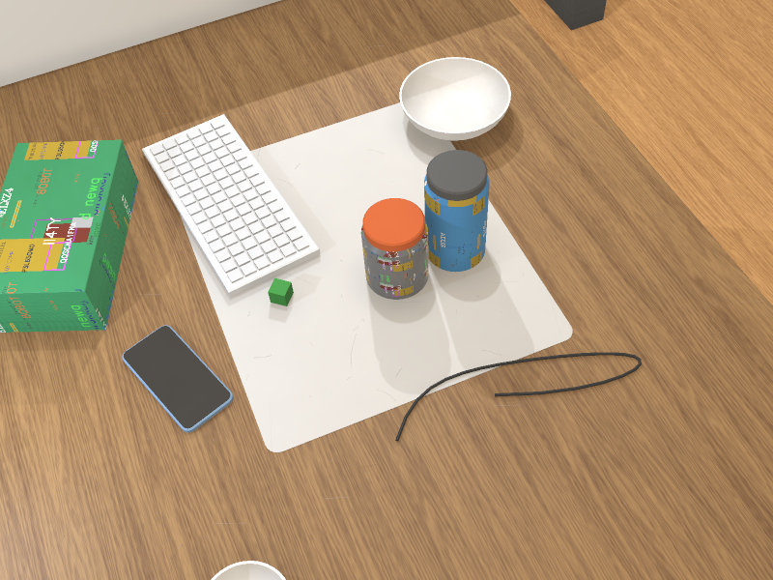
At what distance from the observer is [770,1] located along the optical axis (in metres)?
2.569

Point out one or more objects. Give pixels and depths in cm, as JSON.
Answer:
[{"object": "block", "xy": [280, 292], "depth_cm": 112.7}, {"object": "jar", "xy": [395, 248], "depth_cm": 105.5}]

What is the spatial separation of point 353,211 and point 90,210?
33.9 centimetres

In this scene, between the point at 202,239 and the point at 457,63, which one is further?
the point at 457,63

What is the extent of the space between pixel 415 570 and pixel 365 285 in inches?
14.61

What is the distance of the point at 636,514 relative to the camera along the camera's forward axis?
0.962m

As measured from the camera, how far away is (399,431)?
1.028 meters

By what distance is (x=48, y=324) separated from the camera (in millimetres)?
1124

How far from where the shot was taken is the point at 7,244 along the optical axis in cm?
111.6

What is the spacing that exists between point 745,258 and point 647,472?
1209 millimetres

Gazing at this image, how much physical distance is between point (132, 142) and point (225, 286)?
1.064ft

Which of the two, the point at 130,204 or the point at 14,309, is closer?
the point at 14,309

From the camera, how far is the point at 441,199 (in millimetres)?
1056

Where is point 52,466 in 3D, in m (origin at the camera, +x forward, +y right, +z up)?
(1.028, -0.379, -0.200)

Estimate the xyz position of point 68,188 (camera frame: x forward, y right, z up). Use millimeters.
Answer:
(1165, -409, 130)

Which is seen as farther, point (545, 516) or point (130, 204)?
point (130, 204)

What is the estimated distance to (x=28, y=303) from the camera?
1.087 metres

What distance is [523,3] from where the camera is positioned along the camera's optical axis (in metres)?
2.618
